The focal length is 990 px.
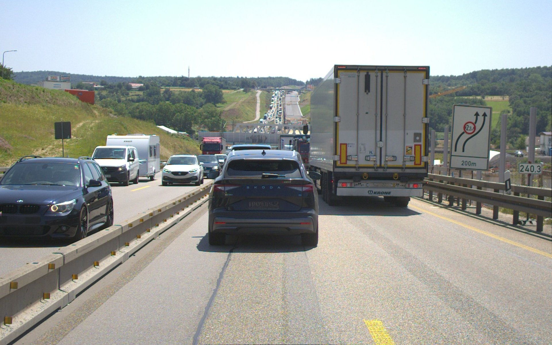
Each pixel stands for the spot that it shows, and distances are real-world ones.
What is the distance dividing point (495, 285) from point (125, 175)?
35.3m

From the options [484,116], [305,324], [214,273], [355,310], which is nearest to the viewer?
[305,324]

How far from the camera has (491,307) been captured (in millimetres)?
10054

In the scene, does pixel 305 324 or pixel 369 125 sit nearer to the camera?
pixel 305 324

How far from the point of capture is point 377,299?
412 inches

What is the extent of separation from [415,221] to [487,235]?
12.7 ft

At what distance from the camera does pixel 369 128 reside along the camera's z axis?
86.7 ft

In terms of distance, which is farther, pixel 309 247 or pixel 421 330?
pixel 309 247

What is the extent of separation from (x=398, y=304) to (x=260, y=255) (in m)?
4.93

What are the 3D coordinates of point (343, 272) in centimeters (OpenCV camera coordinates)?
(92, 135, 1294)

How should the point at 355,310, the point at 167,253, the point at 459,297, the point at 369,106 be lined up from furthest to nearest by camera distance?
the point at 369,106 → the point at 167,253 → the point at 459,297 → the point at 355,310

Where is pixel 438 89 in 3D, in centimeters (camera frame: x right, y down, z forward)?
(438, -211, 2624)

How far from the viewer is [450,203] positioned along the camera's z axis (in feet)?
103

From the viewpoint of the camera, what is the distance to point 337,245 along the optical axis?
16846 mm

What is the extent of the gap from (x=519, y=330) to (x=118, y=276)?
5.38 meters

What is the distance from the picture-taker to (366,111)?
26.4 metres

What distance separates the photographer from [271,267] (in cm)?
1336

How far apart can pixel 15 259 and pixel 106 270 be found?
2801 mm

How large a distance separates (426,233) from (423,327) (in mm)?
10933

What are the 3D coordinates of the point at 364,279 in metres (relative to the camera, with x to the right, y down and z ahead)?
(1.13, 1.36, 12.26)

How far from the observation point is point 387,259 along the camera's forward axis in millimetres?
14584

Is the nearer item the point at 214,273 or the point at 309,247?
the point at 214,273

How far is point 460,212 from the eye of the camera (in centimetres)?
2686
